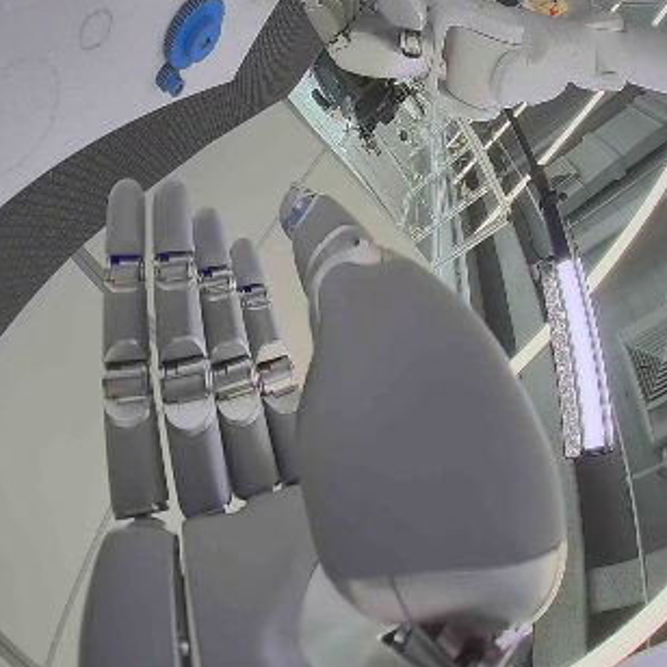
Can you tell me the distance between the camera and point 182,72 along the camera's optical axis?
0.739ft

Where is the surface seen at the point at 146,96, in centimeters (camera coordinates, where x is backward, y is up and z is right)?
(-19.8, 17.1, -17.2)

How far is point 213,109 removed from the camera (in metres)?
0.370

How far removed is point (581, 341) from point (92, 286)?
120.0 centimetres

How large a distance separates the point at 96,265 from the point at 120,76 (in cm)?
68.3

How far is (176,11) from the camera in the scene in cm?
14.8

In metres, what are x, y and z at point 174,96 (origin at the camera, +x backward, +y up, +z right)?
(-0.209, 0.173, -0.148)

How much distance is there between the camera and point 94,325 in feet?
2.047

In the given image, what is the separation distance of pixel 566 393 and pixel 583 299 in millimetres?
180

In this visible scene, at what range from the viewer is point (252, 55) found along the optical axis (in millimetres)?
337

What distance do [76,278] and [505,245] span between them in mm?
2891

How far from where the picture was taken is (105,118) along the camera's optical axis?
0.167 m

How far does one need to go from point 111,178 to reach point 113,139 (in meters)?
0.054

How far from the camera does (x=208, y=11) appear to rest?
0.540 feet

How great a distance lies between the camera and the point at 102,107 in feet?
0.511

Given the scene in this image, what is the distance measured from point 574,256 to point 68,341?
1.273 meters

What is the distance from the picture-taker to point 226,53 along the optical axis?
26.6 cm

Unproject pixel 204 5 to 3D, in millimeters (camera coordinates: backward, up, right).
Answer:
(-157, 204, -102)
